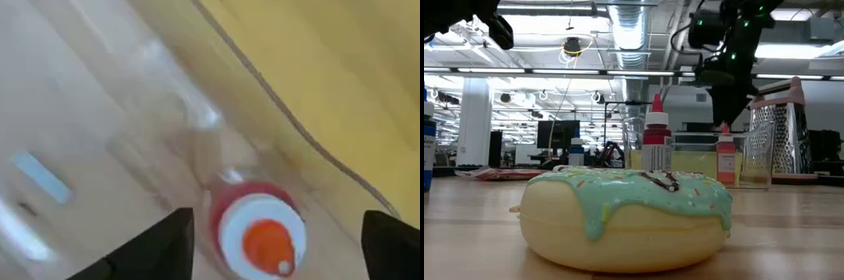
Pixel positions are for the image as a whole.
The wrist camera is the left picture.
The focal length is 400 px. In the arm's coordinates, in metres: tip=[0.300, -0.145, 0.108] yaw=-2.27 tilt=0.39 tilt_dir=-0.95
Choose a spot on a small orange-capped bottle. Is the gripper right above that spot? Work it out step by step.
Small orange-capped bottle: pixel (261, 233)
Where the gripper would land: (272, 219)
Error right in the picture ≈ -0.004 m
Error up in the picture ≈ -0.005 m
Picture right, in the arm's axes = (cos(yaw), sin(yaw)) = (cos(-2.27), sin(-2.27)) = (-0.644, -0.765)
Picture up, in the arm's axes = (-sin(yaw), cos(yaw)) = (0.765, -0.644)
Move = error right × picture right + error up × picture up = -0.004 × (-0.644, -0.765) + (-0.005) × (0.765, -0.644) = (-0.001, 0.006) m
Target = tip + move = (0.300, -0.145) + (-0.001, 0.006) = (0.299, -0.139) m
Distance to move = √((-0.001)² + 0.006²) = 0.006 m
Lined up (within 0.02 m)? 0.006 < 0.02, so yes
